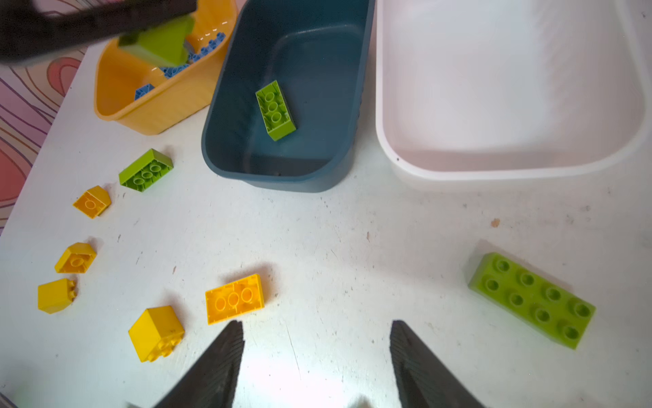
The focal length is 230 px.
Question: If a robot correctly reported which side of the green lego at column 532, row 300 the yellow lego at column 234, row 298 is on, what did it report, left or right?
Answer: left

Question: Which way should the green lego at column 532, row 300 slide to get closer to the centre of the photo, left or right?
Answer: left

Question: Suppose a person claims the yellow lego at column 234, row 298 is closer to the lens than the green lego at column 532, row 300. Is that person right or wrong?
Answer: wrong

